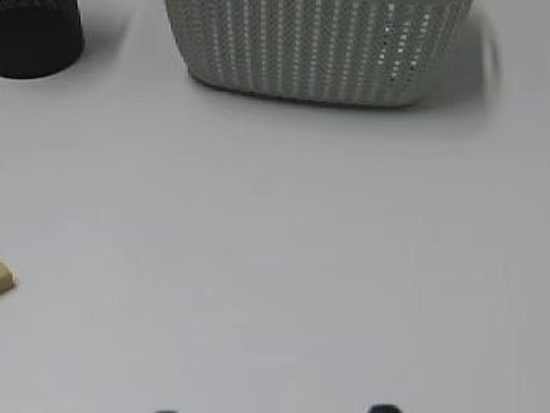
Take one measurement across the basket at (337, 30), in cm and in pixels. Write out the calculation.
Physical span ~ 17.4 cm
Edges: (174, 32), (454, 32)
Span in pixels = 454 - 174 = 280 px
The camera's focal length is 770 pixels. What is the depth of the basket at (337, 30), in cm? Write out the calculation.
Depth = focal length * physical span / span in pixels = 770 * 17.4 / 280 = 47.8 cm
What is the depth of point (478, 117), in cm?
51.8
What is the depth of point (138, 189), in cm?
46.3
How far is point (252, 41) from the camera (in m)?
0.480
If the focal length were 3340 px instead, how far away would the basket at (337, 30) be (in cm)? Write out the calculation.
Depth = focal length * physical span / span in pixels = 3340 * 17.4 / 280 = 207.6 cm
